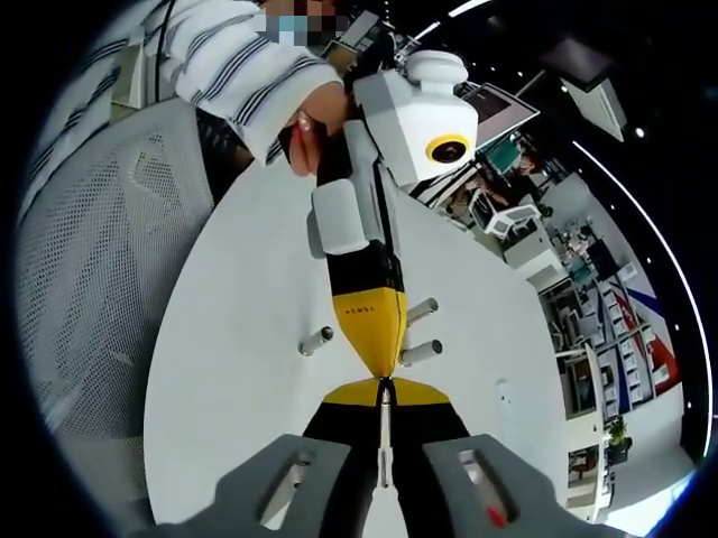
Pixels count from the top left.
Camera-to-point (479,250) range? Report lengths in mm. Format: JSON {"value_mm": 687}
Point (558,170) or point (269,272), farther from camera? Format: JSON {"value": "point (558,170)"}
Work out how far point (370,288) is from the camera's viewpoint. Report lengths in mm. Format: JSON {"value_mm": 102}
How far is point (370,220) from where the picture was taken? Report lengths in mm. Format: JSON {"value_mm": 102}
the depth at point (527,313)? Report lengths in mm. Format: JSON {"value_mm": 724}
